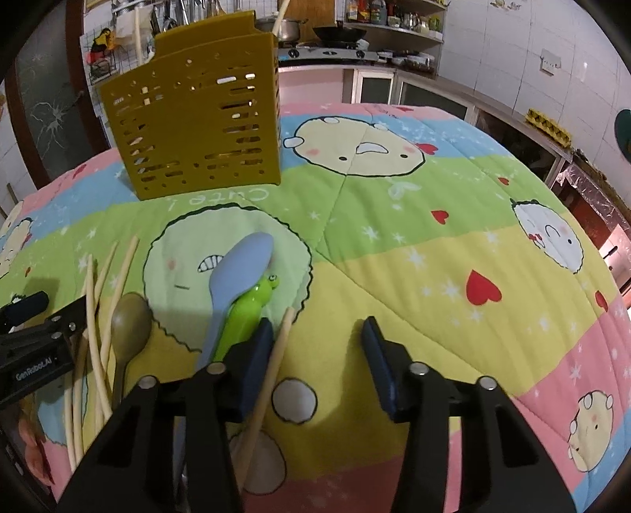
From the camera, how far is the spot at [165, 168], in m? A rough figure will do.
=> 0.18 m
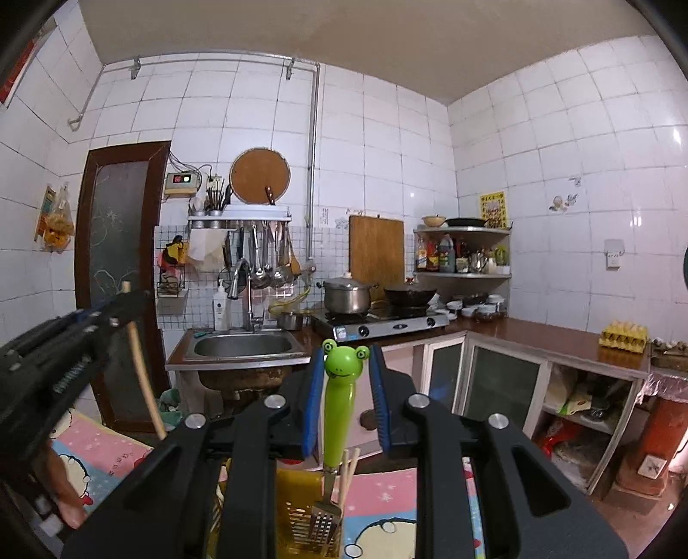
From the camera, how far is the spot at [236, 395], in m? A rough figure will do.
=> 1.40 m
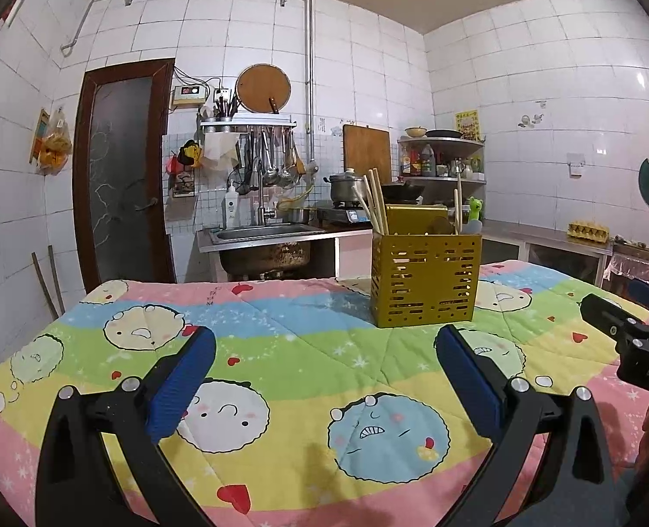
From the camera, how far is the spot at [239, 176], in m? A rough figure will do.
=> 1.48 m
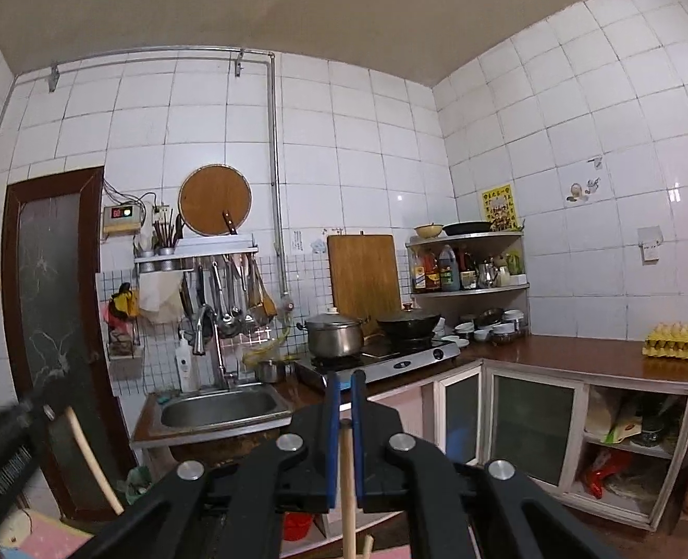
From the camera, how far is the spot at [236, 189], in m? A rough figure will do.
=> 1.52 m
